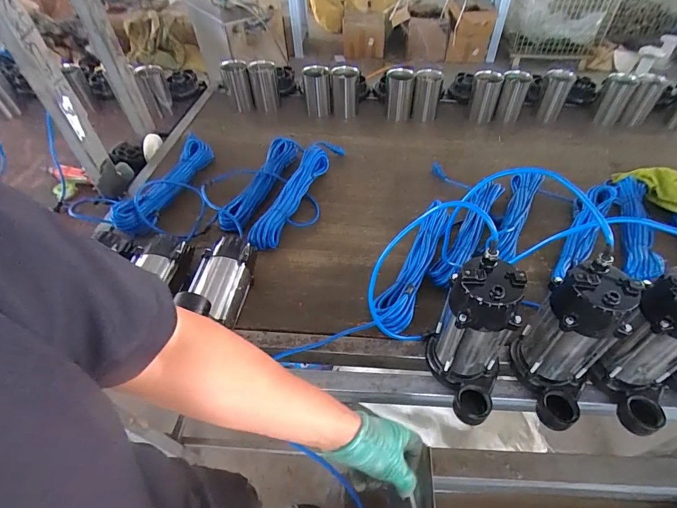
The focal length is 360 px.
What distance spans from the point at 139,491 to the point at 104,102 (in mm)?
1658

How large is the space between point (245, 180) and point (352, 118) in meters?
0.542

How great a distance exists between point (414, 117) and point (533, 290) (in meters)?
0.766

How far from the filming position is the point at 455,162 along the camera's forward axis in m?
1.128

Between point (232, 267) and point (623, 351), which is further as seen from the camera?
point (232, 267)

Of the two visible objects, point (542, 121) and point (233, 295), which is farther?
point (542, 121)

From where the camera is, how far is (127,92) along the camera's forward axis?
3.757 feet

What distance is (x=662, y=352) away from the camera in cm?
50.4

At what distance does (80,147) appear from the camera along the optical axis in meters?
0.898

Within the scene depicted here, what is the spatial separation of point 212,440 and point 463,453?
941 mm

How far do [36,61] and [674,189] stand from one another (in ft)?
4.717

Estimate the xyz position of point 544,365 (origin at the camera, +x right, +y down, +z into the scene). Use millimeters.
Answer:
(337, 182, 567)

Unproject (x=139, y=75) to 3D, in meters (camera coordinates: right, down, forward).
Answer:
(-0.694, -0.628, 1.342)

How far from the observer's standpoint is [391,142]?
1177 mm

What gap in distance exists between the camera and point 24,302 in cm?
21.8

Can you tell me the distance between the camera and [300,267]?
0.826 m

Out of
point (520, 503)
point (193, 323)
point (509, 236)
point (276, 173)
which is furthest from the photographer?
point (276, 173)

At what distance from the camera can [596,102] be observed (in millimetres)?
1267

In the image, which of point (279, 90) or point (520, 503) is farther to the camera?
point (279, 90)

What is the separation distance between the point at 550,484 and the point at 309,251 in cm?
62.5

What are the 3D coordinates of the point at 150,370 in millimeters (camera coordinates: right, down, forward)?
(-178, 111, 356)

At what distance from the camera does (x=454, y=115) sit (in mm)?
1299

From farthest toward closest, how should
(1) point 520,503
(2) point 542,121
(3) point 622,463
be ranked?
(2) point 542,121, (1) point 520,503, (3) point 622,463
